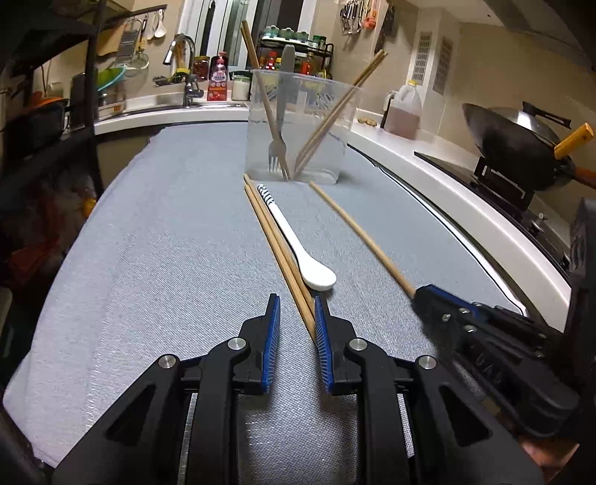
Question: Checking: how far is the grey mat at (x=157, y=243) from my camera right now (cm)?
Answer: 17.8 cm

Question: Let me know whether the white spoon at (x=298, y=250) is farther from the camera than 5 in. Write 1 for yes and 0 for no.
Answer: 1

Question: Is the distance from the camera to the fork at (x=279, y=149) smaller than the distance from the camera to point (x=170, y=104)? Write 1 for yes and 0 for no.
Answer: 1

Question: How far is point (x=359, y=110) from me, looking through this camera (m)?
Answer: 0.838 m

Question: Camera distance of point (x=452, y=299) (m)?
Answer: 0.131 m

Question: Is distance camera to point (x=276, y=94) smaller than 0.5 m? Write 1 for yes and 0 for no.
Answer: 1

